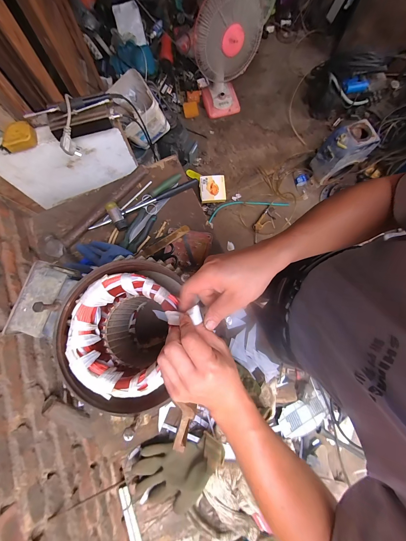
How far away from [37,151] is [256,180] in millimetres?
1266

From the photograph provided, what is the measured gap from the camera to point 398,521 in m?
0.216

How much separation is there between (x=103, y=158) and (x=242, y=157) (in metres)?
1.133

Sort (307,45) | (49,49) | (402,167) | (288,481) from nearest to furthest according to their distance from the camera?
(288,481) → (49,49) → (402,167) → (307,45)

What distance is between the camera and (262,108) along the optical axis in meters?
1.582

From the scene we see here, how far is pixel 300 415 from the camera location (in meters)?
1.262

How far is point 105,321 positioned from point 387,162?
1811mm

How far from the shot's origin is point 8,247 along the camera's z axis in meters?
0.765

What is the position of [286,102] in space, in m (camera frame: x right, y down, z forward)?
(0.614, -1.250, 1.654)

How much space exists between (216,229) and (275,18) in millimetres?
1686

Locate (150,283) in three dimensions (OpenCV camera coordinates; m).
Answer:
(-0.082, 0.020, 0.345)

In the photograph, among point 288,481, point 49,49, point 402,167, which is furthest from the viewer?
point 402,167

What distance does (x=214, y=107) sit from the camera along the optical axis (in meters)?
1.581

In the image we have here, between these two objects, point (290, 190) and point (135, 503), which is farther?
point (290, 190)

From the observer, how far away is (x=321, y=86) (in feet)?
4.471

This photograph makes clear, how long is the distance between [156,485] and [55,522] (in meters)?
0.329

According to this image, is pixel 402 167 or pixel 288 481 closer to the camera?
pixel 288 481

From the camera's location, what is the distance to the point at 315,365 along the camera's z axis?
0.370m

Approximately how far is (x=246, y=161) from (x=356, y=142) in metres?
0.625

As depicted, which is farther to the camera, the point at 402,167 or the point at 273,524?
the point at 402,167

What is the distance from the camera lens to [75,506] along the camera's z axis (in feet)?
2.087

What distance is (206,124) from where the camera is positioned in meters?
1.576

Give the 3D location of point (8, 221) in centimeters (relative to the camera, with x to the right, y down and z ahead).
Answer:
(-70.7, -17.8, 80.7)
